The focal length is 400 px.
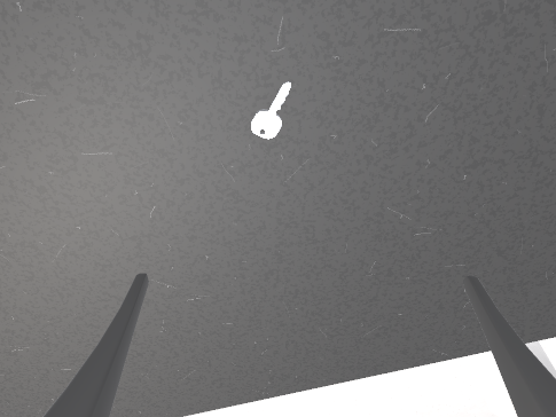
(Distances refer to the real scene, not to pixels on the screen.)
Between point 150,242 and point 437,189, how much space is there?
239 millimetres

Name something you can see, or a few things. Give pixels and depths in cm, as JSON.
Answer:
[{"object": "key", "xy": [271, 116], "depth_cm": 26.4}]

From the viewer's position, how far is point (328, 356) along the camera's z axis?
45.5 centimetres

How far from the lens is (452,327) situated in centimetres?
42.1

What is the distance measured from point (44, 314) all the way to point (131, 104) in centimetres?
26.2

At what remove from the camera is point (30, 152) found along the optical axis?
0.284 meters

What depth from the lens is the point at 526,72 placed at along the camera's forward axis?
0.250m

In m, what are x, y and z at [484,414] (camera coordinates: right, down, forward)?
(1.232, 1.225, 2.410)

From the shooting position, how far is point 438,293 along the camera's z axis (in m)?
0.387

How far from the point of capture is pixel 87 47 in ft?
0.781

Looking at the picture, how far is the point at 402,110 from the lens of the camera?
26.6 centimetres

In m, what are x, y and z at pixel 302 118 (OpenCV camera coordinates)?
(0.016, -0.062, 0.269)

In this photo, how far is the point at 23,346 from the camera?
0.437m
